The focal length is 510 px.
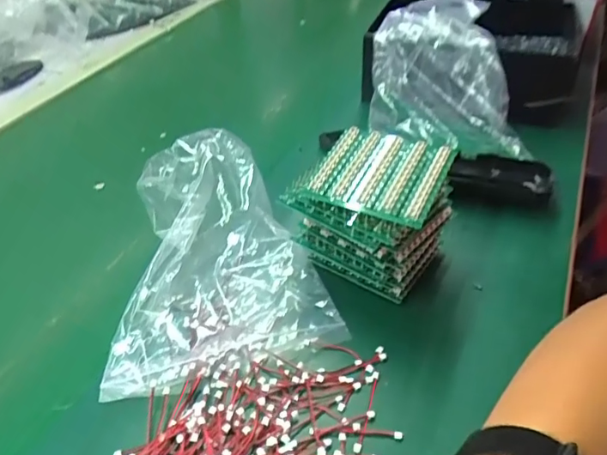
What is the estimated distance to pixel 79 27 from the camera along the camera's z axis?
0.903 metres

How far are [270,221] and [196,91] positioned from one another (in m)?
1.025

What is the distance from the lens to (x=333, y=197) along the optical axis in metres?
0.358

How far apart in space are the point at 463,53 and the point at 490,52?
0.032 meters

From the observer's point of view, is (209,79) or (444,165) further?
(209,79)

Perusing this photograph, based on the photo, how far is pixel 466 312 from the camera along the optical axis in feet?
1.301

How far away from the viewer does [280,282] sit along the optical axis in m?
0.426

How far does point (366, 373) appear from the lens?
35.6cm

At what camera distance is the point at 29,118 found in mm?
744

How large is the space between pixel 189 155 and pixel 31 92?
0.498 meters

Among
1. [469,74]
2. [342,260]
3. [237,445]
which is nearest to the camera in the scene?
[237,445]

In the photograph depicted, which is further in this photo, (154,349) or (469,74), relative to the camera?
(469,74)

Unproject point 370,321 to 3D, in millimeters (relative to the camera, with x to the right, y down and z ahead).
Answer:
(51, 71, 387)

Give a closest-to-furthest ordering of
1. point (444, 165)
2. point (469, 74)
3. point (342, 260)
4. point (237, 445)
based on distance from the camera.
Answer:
1. point (237, 445)
2. point (444, 165)
3. point (342, 260)
4. point (469, 74)

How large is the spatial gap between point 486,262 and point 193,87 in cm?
113.0

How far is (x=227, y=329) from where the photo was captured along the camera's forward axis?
38.4 cm

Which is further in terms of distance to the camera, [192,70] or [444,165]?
[192,70]

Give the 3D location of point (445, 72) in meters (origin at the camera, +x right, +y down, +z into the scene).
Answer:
(0.161, -0.176, 0.582)

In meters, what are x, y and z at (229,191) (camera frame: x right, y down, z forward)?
(-0.063, -0.030, 0.437)

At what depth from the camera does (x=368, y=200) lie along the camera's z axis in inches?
13.67

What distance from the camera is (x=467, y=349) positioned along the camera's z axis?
367 millimetres

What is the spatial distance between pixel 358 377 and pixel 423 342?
56 millimetres

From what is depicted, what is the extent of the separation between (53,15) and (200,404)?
0.801m
